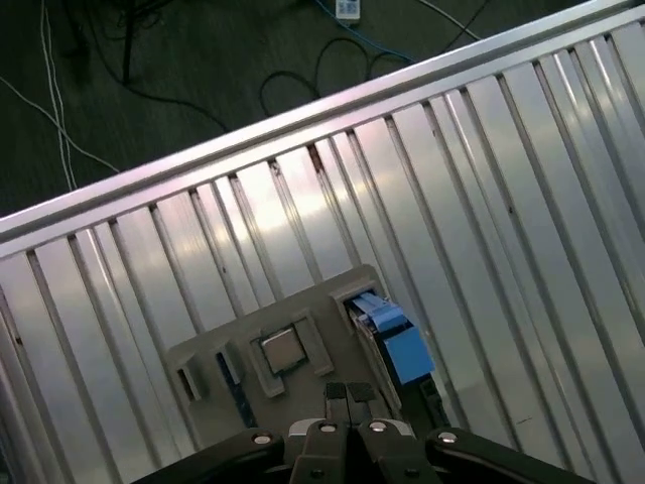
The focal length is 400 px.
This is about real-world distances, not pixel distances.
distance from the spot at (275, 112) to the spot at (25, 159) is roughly 76.8 centimetres
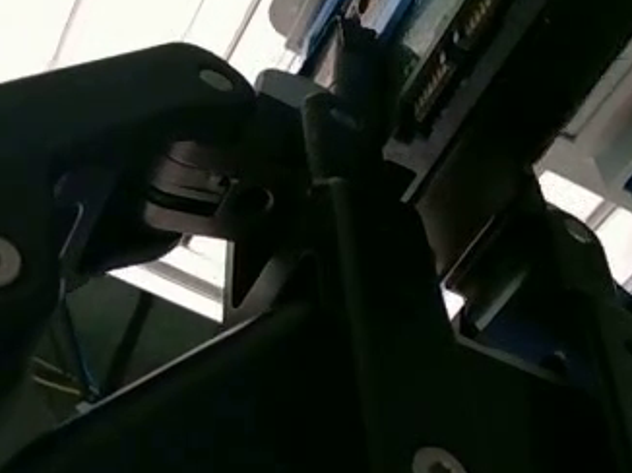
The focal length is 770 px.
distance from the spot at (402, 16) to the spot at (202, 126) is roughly 6.4 centimetres
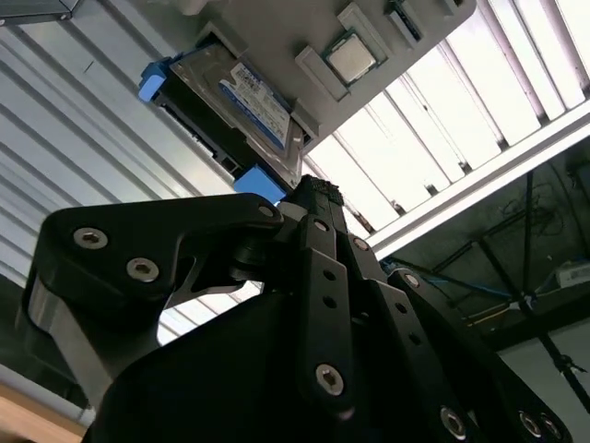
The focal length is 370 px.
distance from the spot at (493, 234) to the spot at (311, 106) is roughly 125.7 centimetres
